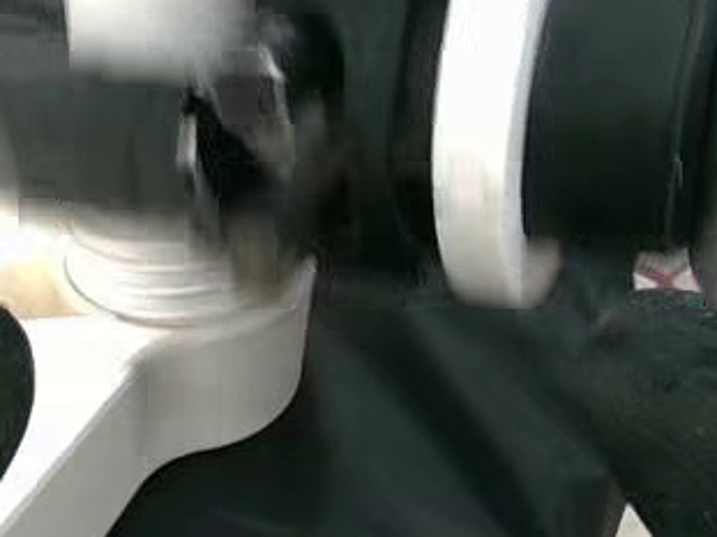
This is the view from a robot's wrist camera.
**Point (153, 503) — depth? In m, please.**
0.217 m

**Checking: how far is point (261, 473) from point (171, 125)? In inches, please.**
5.1 in

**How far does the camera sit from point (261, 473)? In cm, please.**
22.7 cm

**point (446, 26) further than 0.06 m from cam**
yes

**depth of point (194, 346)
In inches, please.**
8.4 in

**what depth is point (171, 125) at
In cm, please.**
11.8 cm

